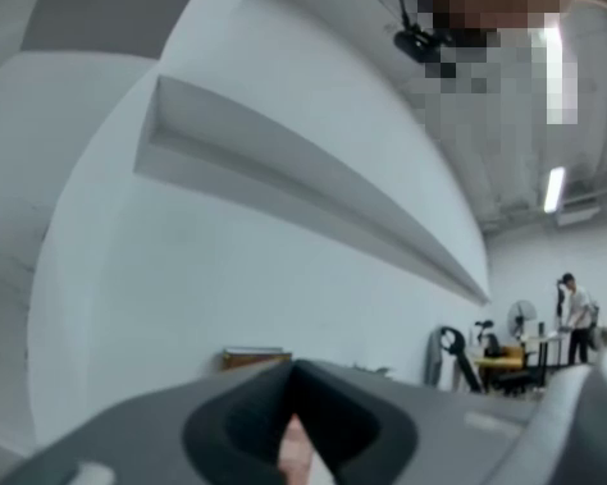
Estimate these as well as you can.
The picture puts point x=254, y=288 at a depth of 43.5 centimeters.
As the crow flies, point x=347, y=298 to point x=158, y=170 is 64.4 centimeters.
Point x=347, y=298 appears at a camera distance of 61.4 centimeters.
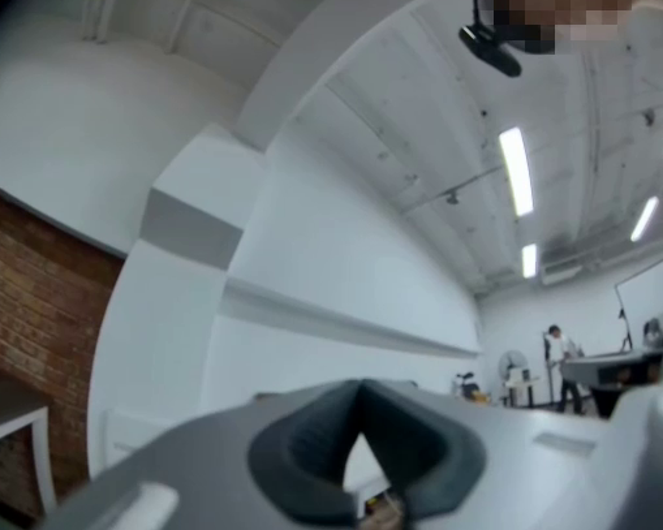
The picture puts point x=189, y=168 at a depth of 69.3 centimeters.
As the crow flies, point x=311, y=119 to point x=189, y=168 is 138.1 centimeters.
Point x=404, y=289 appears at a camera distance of 179.1 centimeters.
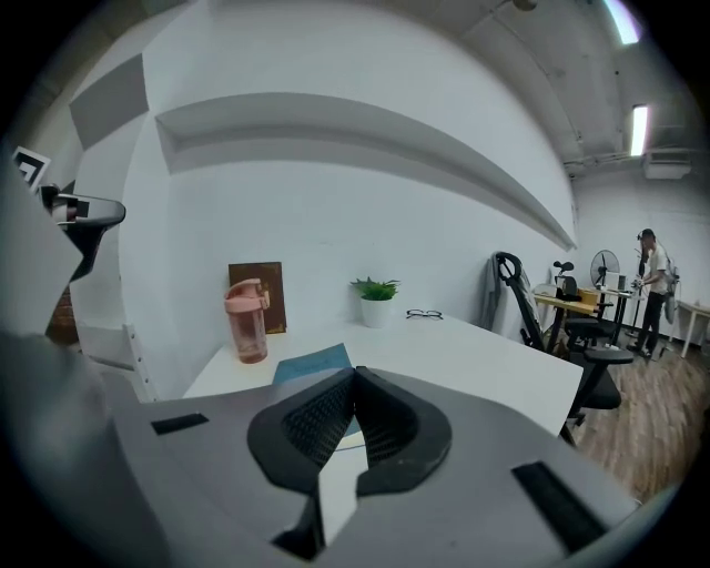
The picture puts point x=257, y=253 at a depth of 47.4 centimeters.
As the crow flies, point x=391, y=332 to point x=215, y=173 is 77.0 centimeters.
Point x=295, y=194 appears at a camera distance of 48.5 centimeters.
